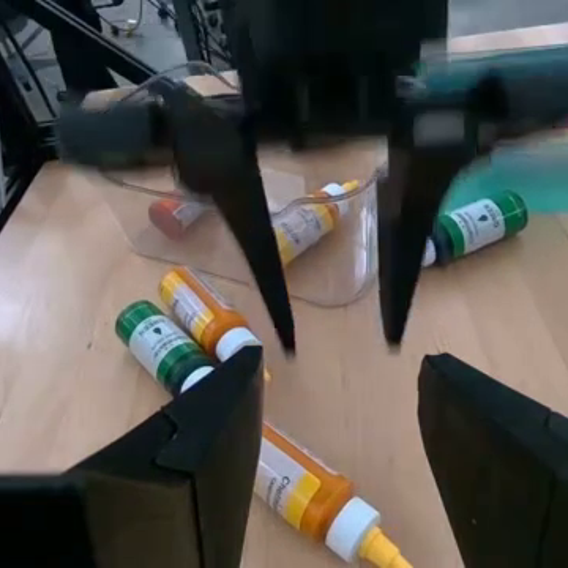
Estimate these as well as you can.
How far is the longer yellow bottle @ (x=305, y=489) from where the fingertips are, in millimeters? approx. 166 millimeters
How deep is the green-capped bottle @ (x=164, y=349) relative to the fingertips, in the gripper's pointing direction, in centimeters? approx. 20.0 centimeters
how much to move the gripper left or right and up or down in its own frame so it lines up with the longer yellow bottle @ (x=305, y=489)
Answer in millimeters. 7 millimeters to the left; 129 millimeters down
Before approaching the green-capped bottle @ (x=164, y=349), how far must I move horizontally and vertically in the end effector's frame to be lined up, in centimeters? 9.8 centimeters to the left; 10.2 centimeters down
